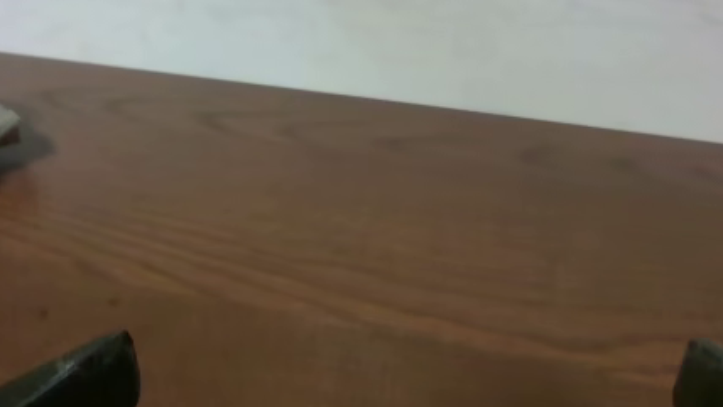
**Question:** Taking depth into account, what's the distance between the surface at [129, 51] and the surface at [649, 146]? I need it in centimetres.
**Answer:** 61.9

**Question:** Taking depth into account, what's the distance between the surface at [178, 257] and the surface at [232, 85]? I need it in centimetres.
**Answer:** 32.5

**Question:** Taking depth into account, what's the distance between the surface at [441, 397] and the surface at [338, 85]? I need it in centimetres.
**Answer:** 42.3

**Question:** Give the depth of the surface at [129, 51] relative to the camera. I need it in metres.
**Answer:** 0.695

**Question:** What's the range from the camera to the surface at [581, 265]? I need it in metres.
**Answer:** 0.385

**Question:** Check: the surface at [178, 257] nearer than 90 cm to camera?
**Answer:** yes

